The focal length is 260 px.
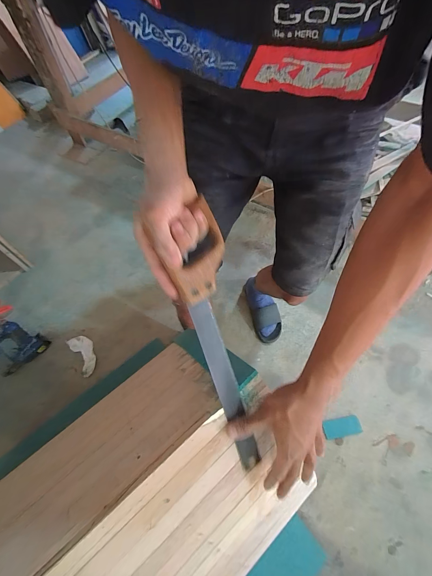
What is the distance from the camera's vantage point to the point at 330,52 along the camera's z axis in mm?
179

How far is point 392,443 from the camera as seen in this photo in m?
0.826

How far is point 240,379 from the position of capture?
37.4 cm

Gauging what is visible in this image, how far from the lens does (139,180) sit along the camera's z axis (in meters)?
1.500

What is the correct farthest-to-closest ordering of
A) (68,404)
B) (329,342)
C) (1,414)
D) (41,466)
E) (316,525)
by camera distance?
(1,414), (68,404), (316,525), (41,466), (329,342)

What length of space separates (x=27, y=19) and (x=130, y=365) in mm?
1475

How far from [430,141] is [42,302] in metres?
1.301

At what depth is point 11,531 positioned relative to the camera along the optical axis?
34.9cm

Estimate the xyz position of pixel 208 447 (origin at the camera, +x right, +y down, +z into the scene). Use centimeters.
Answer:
(-1.0, 21.8, 35.6)

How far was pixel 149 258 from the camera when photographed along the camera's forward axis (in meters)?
0.327

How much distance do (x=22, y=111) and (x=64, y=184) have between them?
2.097 ft

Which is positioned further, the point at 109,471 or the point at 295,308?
the point at 295,308

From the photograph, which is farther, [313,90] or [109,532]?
[109,532]

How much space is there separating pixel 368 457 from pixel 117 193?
1.602 metres

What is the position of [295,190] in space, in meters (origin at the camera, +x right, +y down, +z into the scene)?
(0.142, -0.173, 0.460)

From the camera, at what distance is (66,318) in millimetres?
1079

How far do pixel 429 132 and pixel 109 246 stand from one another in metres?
1.316

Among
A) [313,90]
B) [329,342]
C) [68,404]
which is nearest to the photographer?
[313,90]

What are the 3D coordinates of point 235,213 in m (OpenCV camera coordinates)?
(0.038, -0.145, 0.505)

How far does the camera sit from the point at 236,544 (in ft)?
1.330

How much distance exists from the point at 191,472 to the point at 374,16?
47.1 cm

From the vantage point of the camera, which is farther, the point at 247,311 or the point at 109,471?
the point at 247,311

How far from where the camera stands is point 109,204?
141.7 cm
